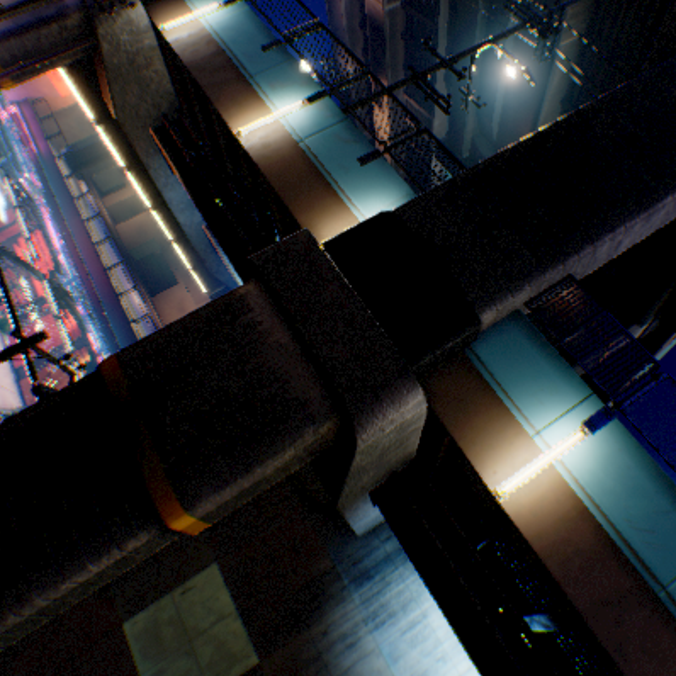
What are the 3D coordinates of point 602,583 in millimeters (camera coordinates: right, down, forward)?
(4013, 3668, 8229)

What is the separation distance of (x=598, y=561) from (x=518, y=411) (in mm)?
2531

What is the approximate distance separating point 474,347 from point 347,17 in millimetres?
34034

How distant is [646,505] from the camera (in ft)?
28.0

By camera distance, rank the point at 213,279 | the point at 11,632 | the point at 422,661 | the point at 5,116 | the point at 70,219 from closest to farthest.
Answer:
1. the point at 11,632
2. the point at 422,661
3. the point at 213,279
4. the point at 5,116
5. the point at 70,219

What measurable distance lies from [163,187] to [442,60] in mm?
11542

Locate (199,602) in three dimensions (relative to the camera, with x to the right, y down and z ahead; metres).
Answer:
(-3.98, 7.71, 17.22)

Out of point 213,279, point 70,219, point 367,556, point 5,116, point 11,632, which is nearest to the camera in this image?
point 11,632

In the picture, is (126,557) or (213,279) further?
(213,279)

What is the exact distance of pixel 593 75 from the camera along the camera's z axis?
22626 millimetres

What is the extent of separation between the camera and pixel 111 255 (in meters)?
49.6

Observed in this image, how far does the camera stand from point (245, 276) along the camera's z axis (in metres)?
11.2

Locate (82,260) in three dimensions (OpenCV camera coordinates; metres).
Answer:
(-17.16, -5.43, 38.17)

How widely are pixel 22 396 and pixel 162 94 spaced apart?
78.5 feet

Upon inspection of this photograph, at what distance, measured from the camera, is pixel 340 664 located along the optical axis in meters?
16.1

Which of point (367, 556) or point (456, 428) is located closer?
point (456, 428)

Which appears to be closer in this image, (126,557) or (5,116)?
(126,557)

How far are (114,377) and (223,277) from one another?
17.3m

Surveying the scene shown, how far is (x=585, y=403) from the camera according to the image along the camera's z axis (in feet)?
30.6

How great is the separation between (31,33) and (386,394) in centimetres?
1430

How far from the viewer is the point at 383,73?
34.6m

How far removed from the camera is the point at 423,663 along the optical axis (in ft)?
51.8

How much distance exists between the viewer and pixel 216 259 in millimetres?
25390
